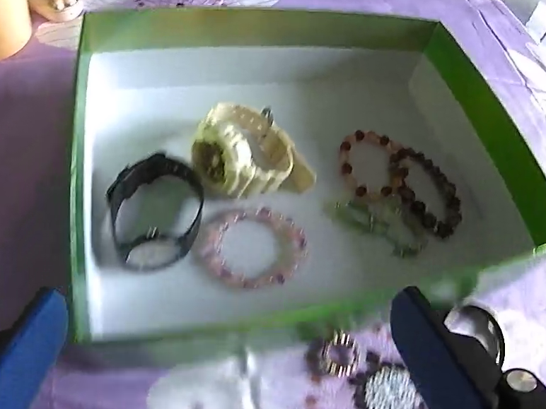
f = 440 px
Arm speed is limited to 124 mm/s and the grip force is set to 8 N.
What's the grasp width for the cream watch near (243, 150) (m)? Reply in plain English. -> From the image, the width of the cream watch near (243, 150) is estimated at 0.066 meters.
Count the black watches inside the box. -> There is one black watch inside the box.
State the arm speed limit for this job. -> The arm speed limit is 124 mm/s.
Is it the green box near (256, 28) or the cream watch near (243, 150) that's closer to the camera? Reply in plain English. -> The nearer to the camera, of the green box near (256, 28) and the cream watch near (243, 150), is the cream watch.
Depth to the black watch near (153, 210), please. Measure in m. Reply in plain English. -> The depth of the black watch near (153, 210) is 0.260 meters.
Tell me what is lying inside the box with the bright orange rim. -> The box's rim is green, not orange; it holds watches and bracelets.
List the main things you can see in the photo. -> There is an open box holding a black watch, a cream watch and some beaded bracelets, with more jewellery beside it on a purple cloth.
